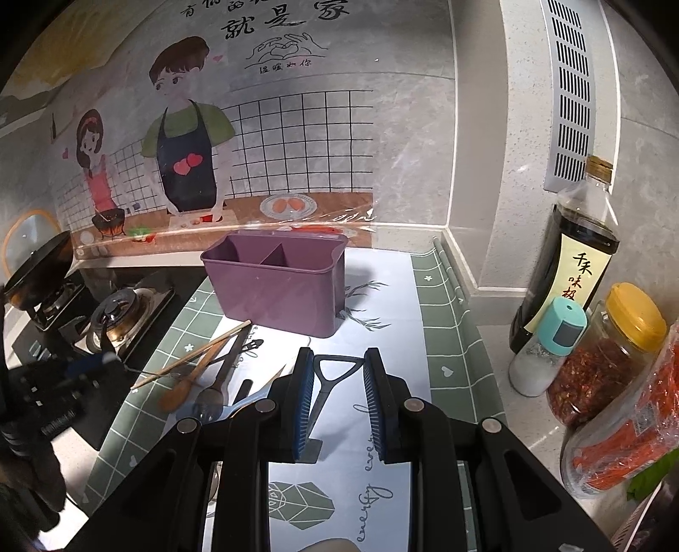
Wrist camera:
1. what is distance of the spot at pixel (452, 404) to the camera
24.6 centimetres.
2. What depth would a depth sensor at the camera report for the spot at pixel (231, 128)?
39.9 centimetres.
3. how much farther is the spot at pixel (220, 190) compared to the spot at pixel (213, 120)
9.2 centimetres.
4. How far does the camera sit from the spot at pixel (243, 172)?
45.5 centimetres.
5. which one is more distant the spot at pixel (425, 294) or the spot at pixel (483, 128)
The spot at pixel (425, 294).
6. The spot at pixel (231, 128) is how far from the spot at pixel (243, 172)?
9.5 centimetres.
